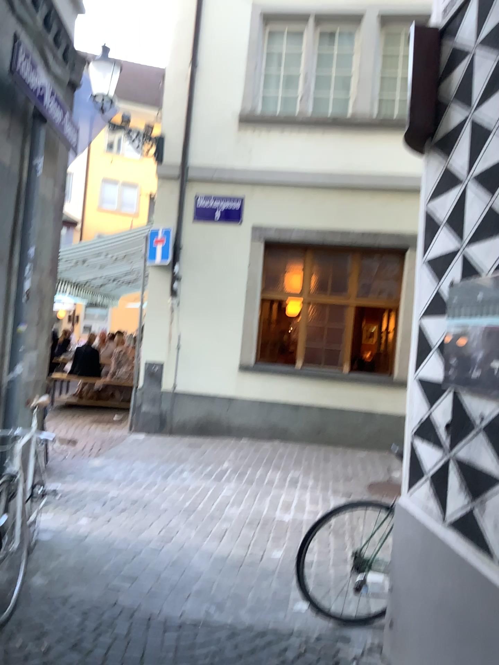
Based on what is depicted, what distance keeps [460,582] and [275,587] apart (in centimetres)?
162

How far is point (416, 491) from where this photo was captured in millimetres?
2383

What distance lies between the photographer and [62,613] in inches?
106

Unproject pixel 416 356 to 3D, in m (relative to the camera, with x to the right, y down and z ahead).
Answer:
(0.76, 0.14, 2.50)

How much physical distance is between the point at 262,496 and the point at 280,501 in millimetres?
198

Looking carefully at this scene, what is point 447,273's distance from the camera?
2.22 metres

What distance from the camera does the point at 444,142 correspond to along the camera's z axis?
236cm

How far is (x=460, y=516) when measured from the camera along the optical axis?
196cm

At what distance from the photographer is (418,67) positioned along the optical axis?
2594 mm

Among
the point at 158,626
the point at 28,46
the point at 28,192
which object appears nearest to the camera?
the point at 158,626

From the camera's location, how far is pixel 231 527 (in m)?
4.26

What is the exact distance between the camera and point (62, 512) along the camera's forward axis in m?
4.21

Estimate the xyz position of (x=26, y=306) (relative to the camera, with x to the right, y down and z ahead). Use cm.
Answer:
(-133, -11, 330)

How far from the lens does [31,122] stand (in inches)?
130

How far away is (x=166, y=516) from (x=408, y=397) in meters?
2.58

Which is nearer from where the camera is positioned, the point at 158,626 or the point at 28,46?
the point at 158,626

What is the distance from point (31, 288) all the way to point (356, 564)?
8.33ft

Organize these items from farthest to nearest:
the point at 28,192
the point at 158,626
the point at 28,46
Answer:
1. the point at 28,192
2. the point at 28,46
3. the point at 158,626

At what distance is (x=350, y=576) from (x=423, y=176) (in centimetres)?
236

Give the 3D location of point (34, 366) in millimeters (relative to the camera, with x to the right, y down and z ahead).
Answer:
(-1354, 259, 3488)

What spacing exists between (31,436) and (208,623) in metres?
1.29
